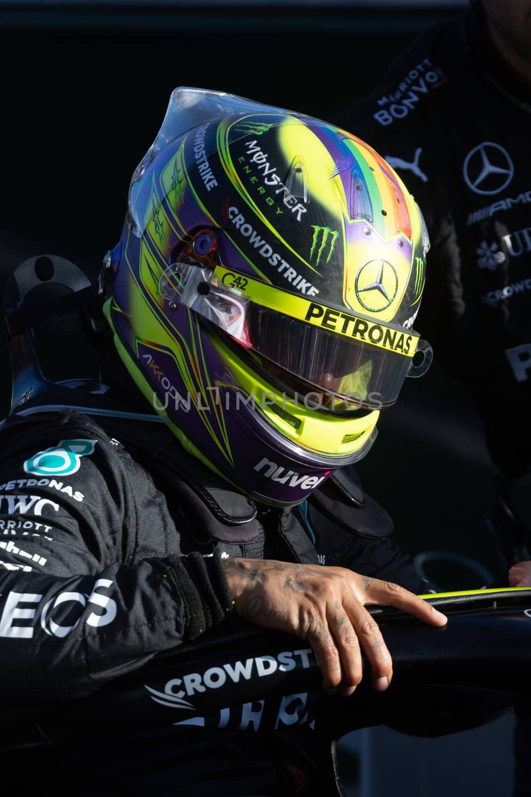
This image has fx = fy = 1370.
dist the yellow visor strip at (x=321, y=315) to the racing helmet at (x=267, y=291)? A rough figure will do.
4 cm
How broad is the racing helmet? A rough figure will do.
23 cm
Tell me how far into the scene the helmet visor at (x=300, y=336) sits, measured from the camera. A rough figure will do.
97 cm
